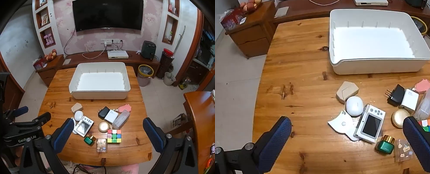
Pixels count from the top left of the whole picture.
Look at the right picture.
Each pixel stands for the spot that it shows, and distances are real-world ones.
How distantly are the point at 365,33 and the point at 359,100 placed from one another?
0.282 metres

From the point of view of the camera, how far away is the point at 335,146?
0.309 metres

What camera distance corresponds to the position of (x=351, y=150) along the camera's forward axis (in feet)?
0.977

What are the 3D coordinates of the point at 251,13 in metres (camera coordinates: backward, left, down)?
(-1.034, 0.735, -0.697)

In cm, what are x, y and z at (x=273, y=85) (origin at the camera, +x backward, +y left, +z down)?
(-41.2, 16.0, -0.4)

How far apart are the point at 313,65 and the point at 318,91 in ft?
0.308

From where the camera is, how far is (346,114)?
0.323m

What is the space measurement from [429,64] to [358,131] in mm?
364

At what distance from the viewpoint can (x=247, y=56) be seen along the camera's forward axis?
1.367 metres

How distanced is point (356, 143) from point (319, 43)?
0.348 m

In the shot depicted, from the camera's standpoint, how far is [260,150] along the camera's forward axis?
0.069m

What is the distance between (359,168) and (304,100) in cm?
23.3

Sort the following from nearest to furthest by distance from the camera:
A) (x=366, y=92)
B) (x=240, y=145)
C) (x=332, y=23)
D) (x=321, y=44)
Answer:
(x=366, y=92) < (x=332, y=23) < (x=321, y=44) < (x=240, y=145)

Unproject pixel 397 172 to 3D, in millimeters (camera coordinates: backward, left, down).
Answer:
(-248, -178, 228)

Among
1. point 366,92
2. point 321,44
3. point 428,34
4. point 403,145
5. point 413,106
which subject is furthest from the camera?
point 428,34

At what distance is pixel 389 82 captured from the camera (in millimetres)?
360

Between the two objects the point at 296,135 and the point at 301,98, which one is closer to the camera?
the point at 296,135

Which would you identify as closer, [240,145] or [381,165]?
[381,165]

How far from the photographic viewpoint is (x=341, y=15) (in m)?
0.436

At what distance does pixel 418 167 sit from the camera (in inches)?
9.38

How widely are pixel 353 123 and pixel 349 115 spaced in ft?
0.076

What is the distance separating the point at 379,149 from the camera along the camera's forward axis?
25.9 cm

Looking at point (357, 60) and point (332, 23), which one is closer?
point (357, 60)
